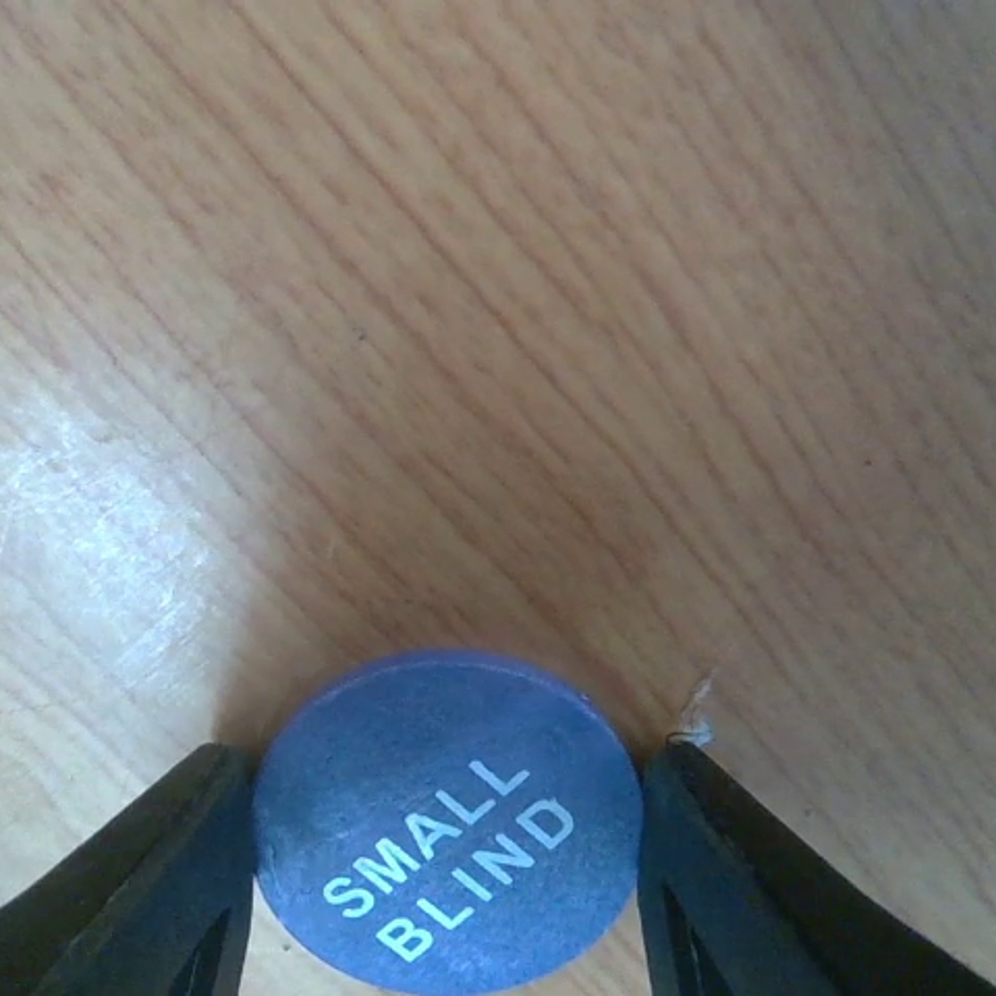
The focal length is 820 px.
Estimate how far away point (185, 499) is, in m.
0.086
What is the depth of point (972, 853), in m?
0.099
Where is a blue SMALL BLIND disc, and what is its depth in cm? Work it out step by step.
Location: (449, 799)
Endpoints: (258, 838), (639, 806)
Size in pixels = √((639 - 258)² + (838 - 806)²) = 382 px
True size ≈ 4.4 cm
Depth = focal length × true size / size in pixels = 820 × 4.4 / 382 = 9.4 cm
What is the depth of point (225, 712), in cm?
9.3
